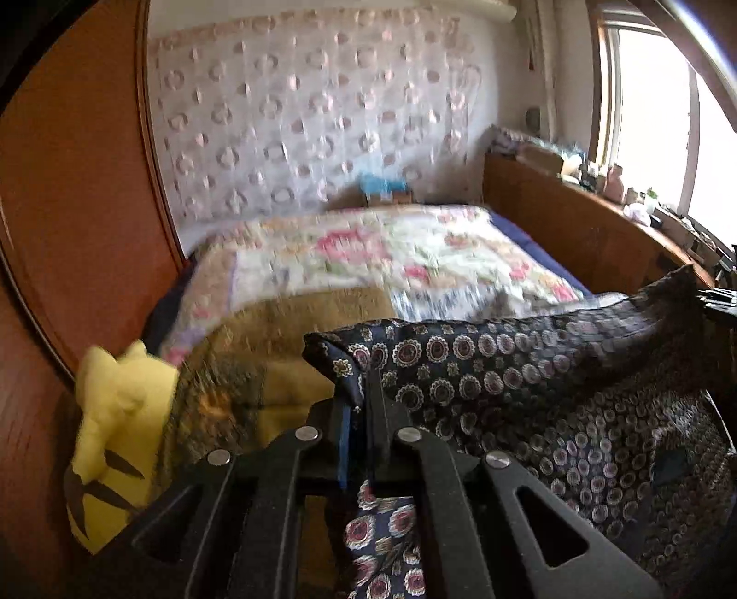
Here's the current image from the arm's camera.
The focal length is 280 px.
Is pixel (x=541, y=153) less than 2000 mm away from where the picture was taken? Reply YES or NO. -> YES
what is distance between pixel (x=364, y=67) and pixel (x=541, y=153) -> about 1199 mm
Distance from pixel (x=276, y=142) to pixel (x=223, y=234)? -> about 825 mm
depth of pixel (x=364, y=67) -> about 1272 mm
